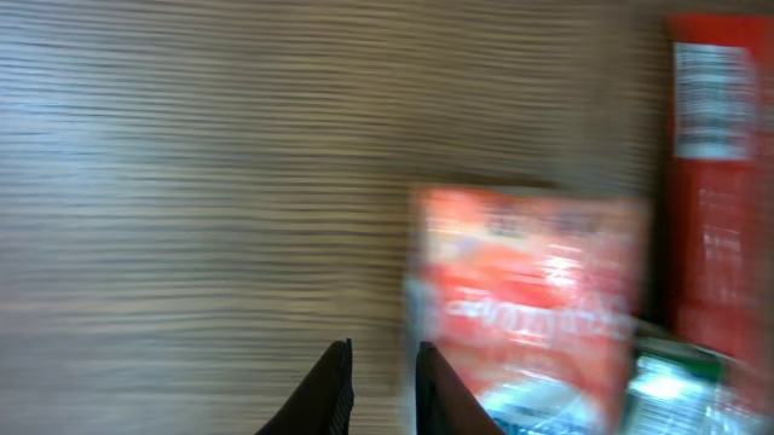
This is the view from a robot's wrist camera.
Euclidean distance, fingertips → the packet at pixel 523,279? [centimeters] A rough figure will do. 4 centimeters
